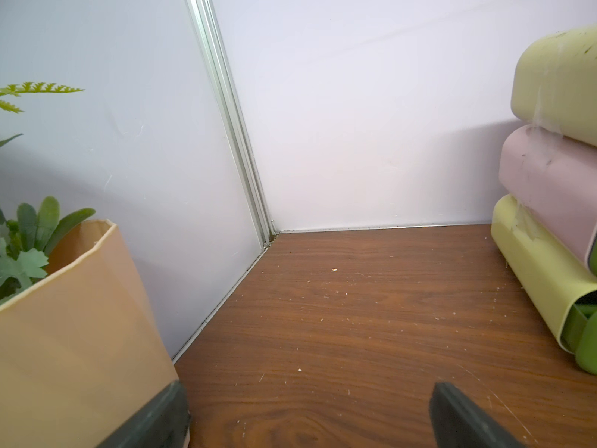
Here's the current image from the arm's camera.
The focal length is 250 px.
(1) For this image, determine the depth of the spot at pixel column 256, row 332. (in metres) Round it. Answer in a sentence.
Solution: The spot at pixel column 256, row 332 is at a depth of 0.32 metres.
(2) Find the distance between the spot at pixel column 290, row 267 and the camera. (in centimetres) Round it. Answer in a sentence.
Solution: The distance between the lens and the spot at pixel column 290, row 267 is 44 centimetres.
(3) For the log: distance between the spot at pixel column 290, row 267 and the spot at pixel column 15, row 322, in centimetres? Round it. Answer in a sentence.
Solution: A string stretched from the spot at pixel column 290, row 267 to the spot at pixel column 15, row 322 would measure 35 centimetres.
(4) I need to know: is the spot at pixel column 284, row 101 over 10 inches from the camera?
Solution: yep
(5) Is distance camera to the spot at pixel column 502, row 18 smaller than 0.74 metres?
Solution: yep
